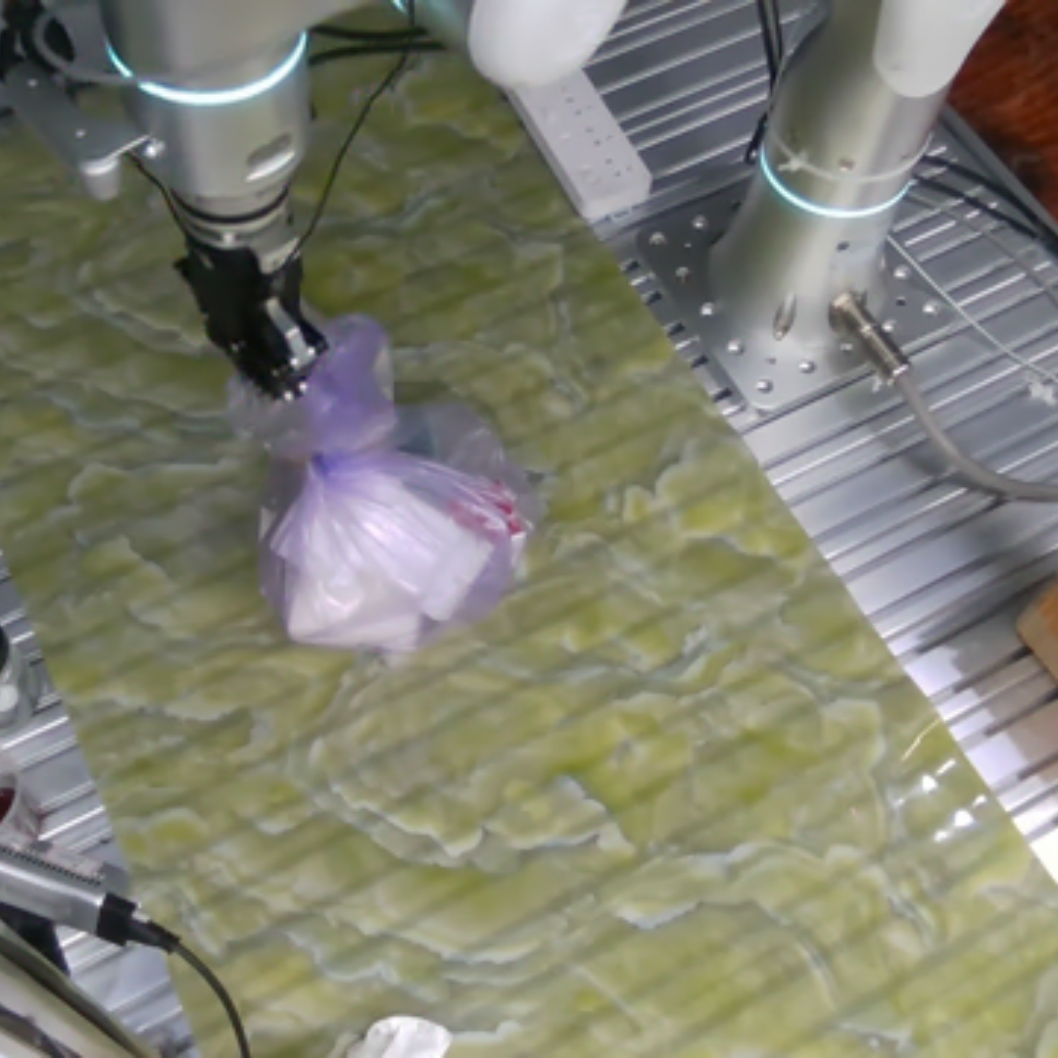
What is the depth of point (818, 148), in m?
1.029
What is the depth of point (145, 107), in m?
0.695
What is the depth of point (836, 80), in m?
0.977
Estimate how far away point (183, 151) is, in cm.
70.6
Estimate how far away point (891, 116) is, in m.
0.985
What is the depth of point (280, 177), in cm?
74.2
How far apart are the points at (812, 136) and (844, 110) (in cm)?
4.0
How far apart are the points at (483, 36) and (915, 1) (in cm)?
39.1
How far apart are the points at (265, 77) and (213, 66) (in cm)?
3.1
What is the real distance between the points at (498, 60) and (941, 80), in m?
0.480
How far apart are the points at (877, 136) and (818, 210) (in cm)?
8.8
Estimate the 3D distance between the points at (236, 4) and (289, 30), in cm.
4.6
